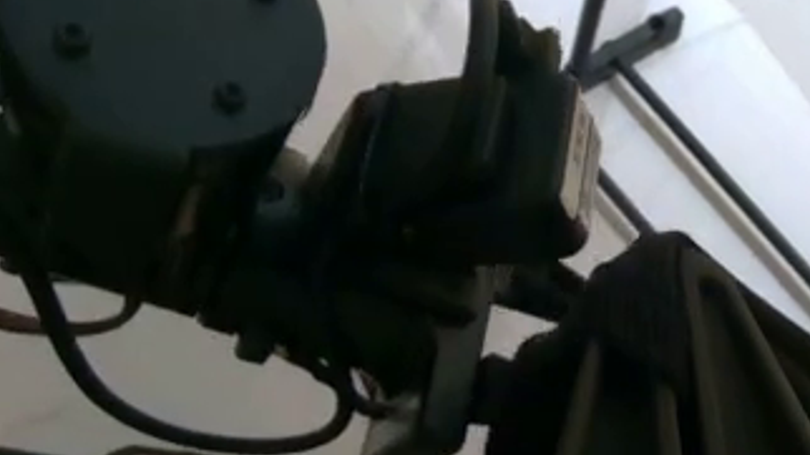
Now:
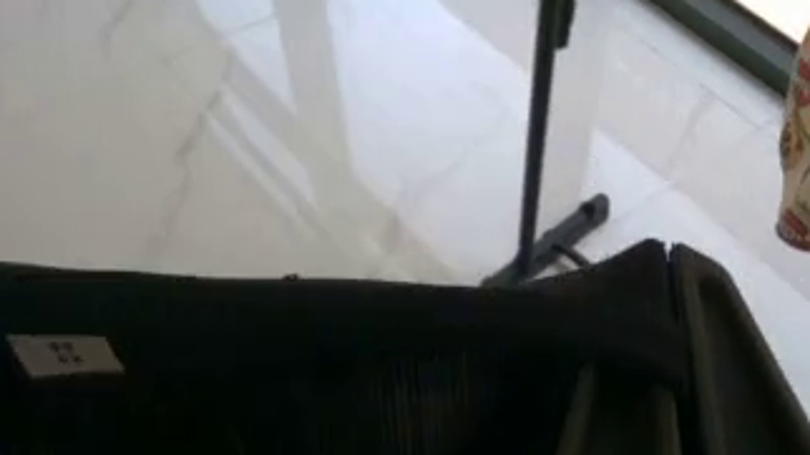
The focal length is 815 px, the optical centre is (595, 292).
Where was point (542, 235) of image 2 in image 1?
[600, 46]
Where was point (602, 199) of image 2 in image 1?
[675, 14]
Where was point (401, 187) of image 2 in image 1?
out of view
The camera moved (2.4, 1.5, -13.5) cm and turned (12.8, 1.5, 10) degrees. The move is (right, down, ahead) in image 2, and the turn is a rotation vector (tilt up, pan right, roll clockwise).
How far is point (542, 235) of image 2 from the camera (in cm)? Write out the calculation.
Match in image 1: (600, 46)
Lens distortion: small
Without the rotation = (600, 46) rotated by (-12.8, -1.5, -10) degrees = (553, 239)
Shift in x = 553 - 542 = 11 px
Pixels from centre = 553 - 595 = -42 px
Depth = (focal length * move right - pixels from centre * move ahead) / shift = (815 * 2.4 - (-42) * (-13.5)) / 11 = (1956 - 567) / 11 = 1389 / 11 = 126.3 cm
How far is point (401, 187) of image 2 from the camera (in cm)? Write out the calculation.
Match in image 1: out of view, so can't triangulate
Estimated depth: about 127.3 cm
